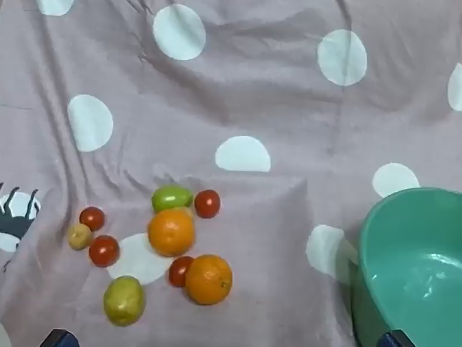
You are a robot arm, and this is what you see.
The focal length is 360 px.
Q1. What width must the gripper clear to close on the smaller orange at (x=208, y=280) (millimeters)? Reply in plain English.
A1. The physical width of the smaller orange at (x=208, y=280) comes out to 39 mm.

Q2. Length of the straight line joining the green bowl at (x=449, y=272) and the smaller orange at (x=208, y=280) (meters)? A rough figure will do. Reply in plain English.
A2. The estimated distance from the smaller orange at (x=208, y=280) to the green bowl at (x=449, y=272) is 0.24 m.

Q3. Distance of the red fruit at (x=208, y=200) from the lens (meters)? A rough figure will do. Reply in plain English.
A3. The depth of the red fruit at (x=208, y=200) is 0.38 m.

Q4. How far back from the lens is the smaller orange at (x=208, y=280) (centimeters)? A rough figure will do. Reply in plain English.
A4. Relative to the camera, the smaller orange at (x=208, y=280) sits at a depth of 29 cm.

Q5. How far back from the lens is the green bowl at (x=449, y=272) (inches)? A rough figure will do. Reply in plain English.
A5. Looking through the camera, the green bowl at (x=449, y=272) is about 12 in away.

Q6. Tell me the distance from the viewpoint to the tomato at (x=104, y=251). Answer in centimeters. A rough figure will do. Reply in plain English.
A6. In this image, the depth of the tomato at (x=104, y=251) is roughly 33 cm.

